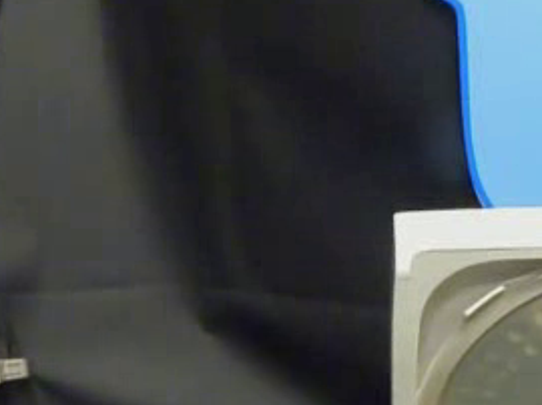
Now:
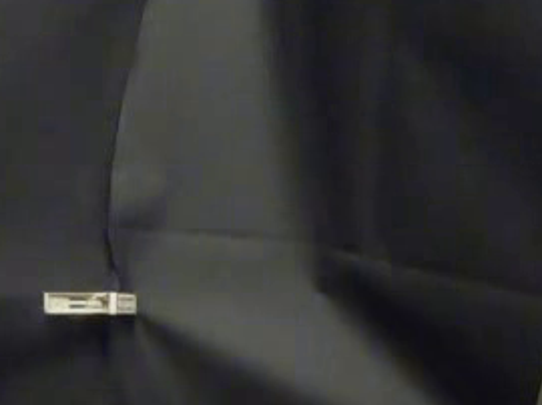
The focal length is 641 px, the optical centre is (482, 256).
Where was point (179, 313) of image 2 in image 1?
[72, 370]
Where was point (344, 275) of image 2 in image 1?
[225, 311]
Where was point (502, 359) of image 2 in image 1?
hidden
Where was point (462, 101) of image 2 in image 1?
[304, 118]
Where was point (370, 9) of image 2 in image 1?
[203, 35]
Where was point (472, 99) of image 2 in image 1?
[313, 115]
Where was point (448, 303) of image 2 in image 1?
[328, 327]
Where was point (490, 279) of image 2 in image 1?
[364, 299]
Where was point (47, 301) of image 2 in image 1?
out of view
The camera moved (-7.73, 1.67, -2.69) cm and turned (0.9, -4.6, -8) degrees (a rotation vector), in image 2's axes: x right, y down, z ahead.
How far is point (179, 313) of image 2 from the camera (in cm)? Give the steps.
Match in image 1: (72, 370)
Lens distortion: too large to triangulate
Depth by eye: about 62.7 cm
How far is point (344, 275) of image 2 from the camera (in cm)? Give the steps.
Match in image 1: (225, 311)
Lens distortion: too large to triangulate
Depth by eye: about 69.6 cm
